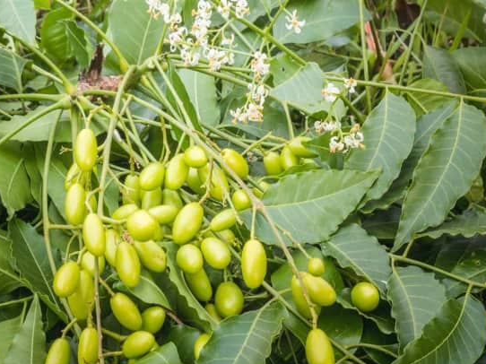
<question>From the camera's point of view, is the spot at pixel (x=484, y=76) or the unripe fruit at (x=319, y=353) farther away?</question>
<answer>The spot at pixel (x=484, y=76)</answer>
